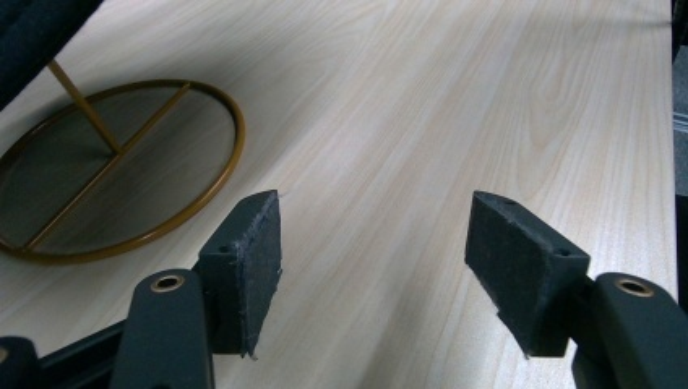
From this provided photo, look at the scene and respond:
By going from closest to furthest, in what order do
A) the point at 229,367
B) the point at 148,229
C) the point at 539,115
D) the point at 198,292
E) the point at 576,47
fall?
the point at 198,292 < the point at 229,367 < the point at 148,229 < the point at 539,115 < the point at 576,47

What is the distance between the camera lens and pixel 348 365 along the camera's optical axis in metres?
0.14

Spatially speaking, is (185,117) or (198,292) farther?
(185,117)

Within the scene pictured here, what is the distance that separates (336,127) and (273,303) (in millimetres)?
123

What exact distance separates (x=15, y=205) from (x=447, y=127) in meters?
0.27

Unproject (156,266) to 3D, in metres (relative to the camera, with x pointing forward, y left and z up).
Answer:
(0.179, 0.096, -0.037)

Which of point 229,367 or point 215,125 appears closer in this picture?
point 229,367

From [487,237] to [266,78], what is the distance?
0.755ft

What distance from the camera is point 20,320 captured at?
165 mm

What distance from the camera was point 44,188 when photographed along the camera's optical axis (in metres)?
0.22

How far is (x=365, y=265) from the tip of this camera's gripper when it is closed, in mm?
65

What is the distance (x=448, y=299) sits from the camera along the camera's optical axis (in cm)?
15.9

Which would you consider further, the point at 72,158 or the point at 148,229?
the point at 72,158

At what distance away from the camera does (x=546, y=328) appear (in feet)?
0.25

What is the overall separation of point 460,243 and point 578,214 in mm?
66

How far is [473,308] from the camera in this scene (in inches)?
6.14

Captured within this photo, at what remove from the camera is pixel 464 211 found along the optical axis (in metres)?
0.19

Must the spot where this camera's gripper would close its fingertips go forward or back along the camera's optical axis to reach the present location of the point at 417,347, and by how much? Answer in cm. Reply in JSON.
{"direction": "forward", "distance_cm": 3.4}

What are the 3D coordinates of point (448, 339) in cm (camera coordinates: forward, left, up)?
(14.9, -4.4, -6.1)

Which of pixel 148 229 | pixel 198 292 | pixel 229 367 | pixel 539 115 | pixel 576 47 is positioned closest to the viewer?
pixel 198 292

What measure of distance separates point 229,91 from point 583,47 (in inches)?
11.01

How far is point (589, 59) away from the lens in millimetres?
267

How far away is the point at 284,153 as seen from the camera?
22.3 cm

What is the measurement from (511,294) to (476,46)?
0.26 metres

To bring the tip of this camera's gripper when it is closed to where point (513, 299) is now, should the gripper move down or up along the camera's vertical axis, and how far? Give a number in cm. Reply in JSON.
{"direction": "down", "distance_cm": 1.7}

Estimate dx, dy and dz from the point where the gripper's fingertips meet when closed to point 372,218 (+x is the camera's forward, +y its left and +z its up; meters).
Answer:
(0.076, -0.005, -0.005)

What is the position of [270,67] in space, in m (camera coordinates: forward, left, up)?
(0.284, 0.060, 0.103)
